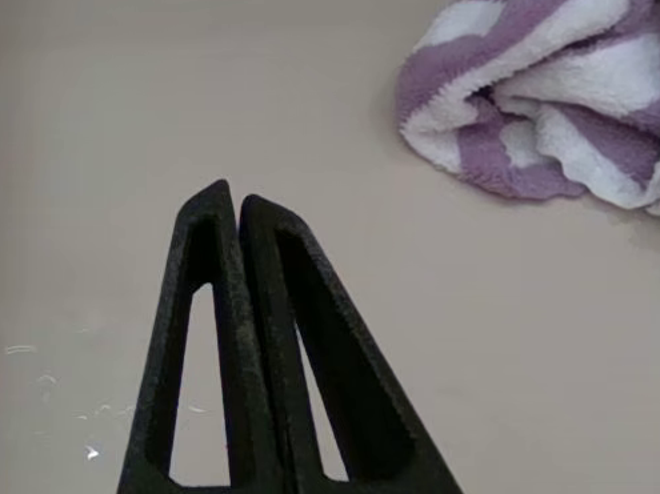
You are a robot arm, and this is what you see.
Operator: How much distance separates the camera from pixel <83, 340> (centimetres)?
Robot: 26.4
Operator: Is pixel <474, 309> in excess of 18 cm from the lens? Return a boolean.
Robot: True
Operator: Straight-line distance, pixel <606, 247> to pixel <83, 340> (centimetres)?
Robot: 18.0
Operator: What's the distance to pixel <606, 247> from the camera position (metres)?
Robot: 0.307
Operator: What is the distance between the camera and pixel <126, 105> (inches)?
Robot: 12.8
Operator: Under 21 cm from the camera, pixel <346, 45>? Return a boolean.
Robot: False
